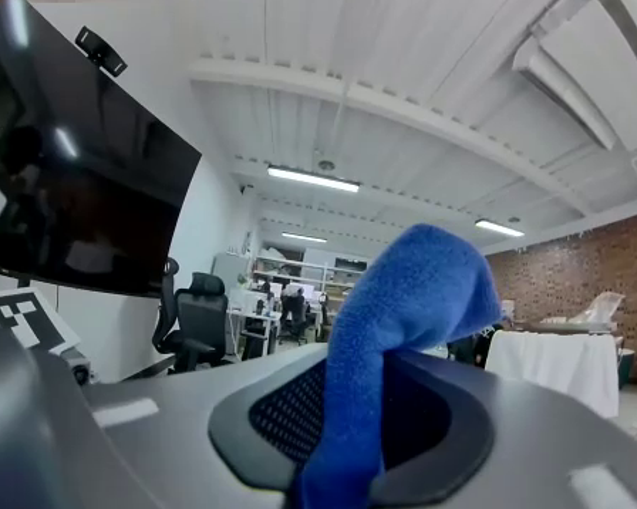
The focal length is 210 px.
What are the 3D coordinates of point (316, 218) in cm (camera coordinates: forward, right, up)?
(440.4, -5.3, 74.5)

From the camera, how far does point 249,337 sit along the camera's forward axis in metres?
1.813

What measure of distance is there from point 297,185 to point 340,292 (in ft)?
7.457

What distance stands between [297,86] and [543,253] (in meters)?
4.601

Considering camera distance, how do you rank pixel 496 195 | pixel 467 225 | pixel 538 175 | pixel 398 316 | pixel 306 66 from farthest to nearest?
pixel 467 225 → pixel 496 195 → pixel 538 175 → pixel 306 66 → pixel 398 316

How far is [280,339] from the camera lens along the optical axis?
4221mm

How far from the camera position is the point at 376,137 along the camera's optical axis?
213.1cm

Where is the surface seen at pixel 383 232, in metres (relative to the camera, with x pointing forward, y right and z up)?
(4.327, 1.345, 0.460)

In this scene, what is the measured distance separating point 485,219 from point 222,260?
4.029 metres

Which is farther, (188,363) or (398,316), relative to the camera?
(188,363)

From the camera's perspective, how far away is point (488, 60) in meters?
0.907

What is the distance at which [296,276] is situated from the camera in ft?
15.054

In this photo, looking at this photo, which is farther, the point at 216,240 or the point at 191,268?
the point at 216,240

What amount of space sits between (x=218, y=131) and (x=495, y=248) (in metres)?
5.555

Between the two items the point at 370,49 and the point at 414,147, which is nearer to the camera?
the point at 370,49

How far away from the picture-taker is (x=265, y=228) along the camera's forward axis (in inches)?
178.14

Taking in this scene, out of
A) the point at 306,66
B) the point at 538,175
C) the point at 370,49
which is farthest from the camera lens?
the point at 538,175

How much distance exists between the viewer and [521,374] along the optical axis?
41.1 centimetres

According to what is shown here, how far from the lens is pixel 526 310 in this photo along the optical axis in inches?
109.95

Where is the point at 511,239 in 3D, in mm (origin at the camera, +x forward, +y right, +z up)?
(3369, 3956, 270)

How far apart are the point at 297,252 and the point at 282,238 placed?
0.446m

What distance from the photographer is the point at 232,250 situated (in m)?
3.779

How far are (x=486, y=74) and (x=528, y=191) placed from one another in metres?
2.104
